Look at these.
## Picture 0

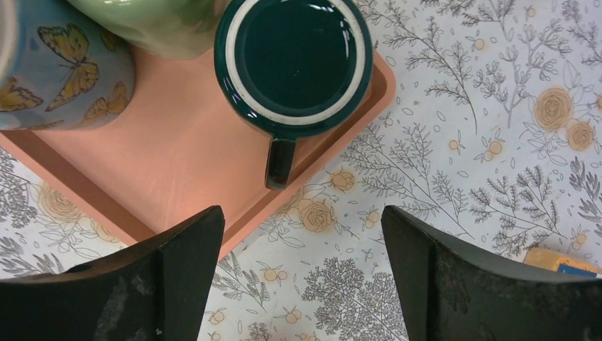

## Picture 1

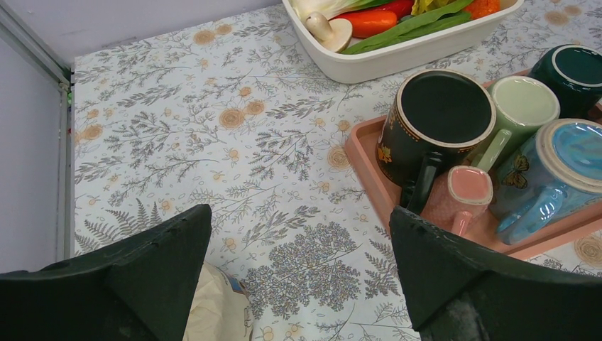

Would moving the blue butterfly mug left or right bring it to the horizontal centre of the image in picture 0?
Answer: right
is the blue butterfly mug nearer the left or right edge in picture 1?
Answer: right
